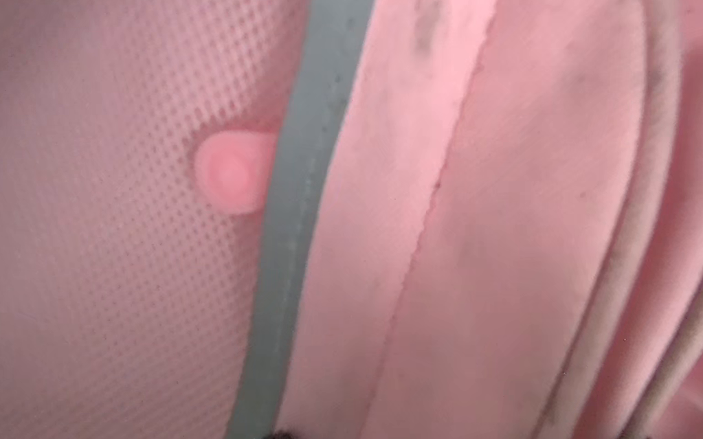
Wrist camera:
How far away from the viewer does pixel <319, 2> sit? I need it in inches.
2.6 inches
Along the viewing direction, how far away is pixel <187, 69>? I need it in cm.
8.3 centimeters
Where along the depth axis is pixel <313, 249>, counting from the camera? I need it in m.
0.085 meters
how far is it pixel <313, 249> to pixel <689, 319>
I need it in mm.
65 millimeters
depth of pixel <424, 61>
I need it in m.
0.067 meters
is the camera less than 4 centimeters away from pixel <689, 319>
nope
